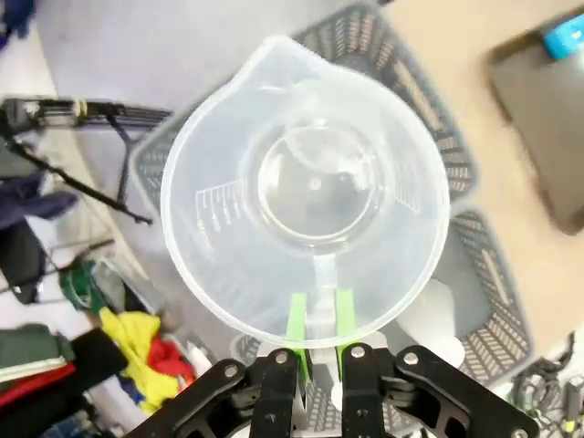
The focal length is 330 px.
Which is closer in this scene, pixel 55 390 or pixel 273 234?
pixel 273 234

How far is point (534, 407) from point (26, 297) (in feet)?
6.378

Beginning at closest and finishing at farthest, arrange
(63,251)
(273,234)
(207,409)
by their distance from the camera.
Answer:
(207,409) < (273,234) < (63,251)

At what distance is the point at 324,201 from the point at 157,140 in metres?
0.232

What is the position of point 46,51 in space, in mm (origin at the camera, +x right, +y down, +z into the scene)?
(-1521, -1067, 1428)

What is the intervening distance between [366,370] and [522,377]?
0.704 metres

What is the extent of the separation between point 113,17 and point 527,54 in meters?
1.841

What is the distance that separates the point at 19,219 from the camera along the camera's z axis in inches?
43.91

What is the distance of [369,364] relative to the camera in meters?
0.097

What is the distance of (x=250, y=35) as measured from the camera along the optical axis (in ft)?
4.147

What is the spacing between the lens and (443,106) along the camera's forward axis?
10.83 inches

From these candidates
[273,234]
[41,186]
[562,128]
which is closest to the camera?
[273,234]

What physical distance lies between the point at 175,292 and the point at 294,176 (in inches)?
57.10

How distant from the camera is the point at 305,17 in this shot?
3.977ft

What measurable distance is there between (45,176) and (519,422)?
5.896 ft

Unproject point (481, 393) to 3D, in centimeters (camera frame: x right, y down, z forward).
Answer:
(5.4, 4.9, 7.6)

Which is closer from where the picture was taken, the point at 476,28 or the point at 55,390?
the point at 476,28

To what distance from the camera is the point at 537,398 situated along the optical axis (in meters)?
0.539

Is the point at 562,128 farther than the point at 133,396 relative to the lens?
No

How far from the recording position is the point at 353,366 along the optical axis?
0.319ft

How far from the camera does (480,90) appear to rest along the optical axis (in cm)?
37.2

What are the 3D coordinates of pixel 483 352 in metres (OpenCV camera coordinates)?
(0.254, 0.172, 0.370)

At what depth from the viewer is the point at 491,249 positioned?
29.9cm
